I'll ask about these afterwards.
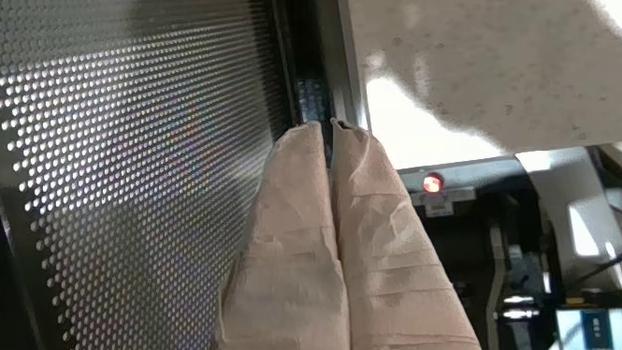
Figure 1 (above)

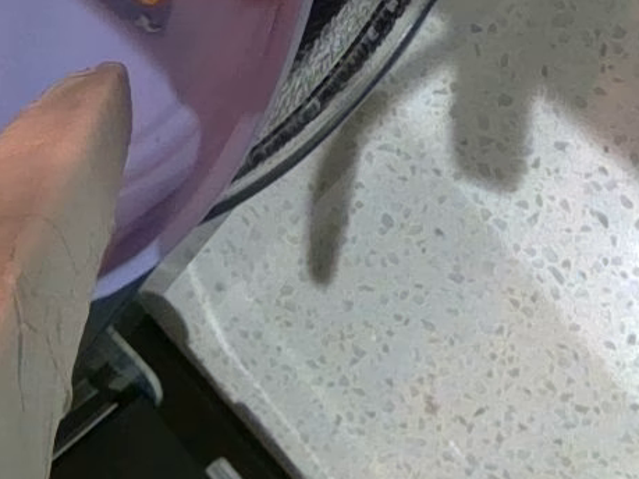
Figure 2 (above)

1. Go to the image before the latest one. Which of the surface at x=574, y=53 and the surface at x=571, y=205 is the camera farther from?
the surface at x=571, y=205
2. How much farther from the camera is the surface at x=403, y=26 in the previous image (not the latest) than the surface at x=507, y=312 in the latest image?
71 mm
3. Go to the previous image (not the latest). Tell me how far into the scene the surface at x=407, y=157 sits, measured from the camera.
approx. 316 mm
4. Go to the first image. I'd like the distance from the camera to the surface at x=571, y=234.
approx. 911 mm
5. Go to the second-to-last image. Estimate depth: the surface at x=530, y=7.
approx. 280 mm
